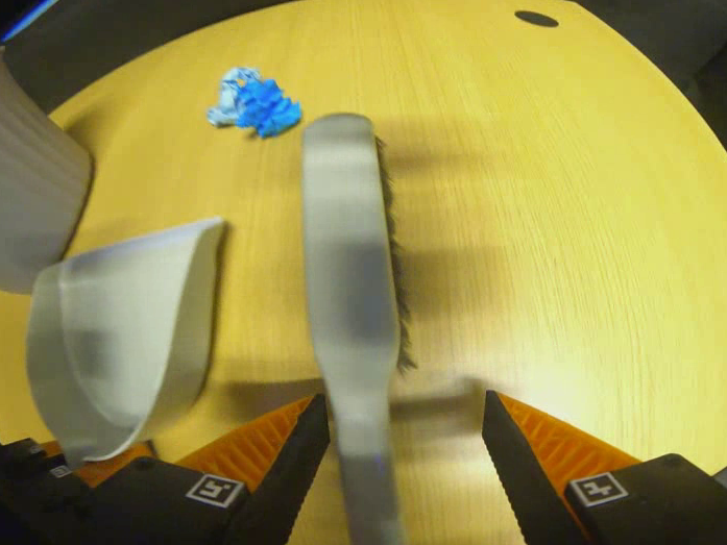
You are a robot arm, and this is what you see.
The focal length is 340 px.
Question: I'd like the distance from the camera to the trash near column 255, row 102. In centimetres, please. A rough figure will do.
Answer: 20

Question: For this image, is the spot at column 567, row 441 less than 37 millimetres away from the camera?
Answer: Nope.

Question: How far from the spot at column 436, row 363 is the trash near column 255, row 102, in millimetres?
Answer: 219

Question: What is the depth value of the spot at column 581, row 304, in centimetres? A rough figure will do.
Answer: 14

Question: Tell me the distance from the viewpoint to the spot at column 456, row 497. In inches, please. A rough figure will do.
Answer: 5

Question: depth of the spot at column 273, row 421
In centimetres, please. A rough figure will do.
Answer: 11

